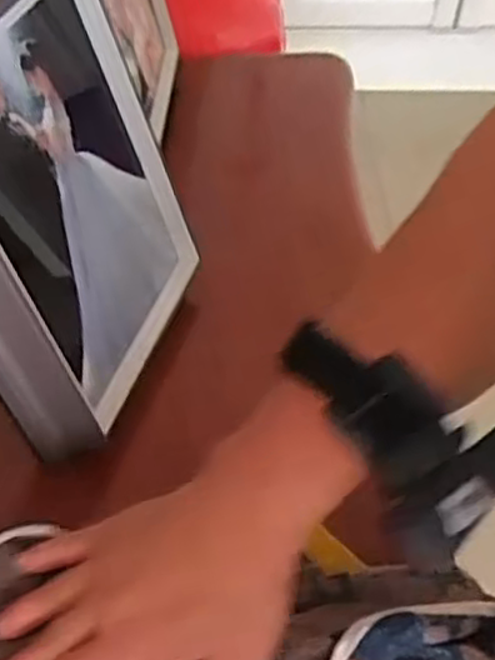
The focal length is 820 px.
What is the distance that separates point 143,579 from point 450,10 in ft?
5.659

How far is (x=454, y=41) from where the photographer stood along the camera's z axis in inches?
72.32

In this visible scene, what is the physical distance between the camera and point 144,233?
0.500m

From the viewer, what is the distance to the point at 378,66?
181.7 cm

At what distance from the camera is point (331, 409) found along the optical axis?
324 millimetres

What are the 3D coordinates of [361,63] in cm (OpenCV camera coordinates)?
(23.0, -55.5, 178.9)

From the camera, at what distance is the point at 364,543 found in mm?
426

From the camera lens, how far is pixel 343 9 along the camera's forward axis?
68.40 inches

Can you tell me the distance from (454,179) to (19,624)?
274 mm

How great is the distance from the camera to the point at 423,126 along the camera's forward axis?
1.888m

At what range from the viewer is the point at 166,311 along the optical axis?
0.509m

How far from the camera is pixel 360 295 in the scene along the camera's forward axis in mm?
348

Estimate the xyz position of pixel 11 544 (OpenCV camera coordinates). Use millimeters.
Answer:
(-115, 105, 387)

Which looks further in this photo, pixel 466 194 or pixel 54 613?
pixel 54 613

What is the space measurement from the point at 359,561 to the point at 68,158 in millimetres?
254

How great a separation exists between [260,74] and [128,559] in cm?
55.0

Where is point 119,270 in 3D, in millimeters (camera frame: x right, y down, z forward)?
(-77, -35, 486)

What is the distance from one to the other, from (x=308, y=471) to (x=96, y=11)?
0.901ft

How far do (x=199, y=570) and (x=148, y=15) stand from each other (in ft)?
1.559
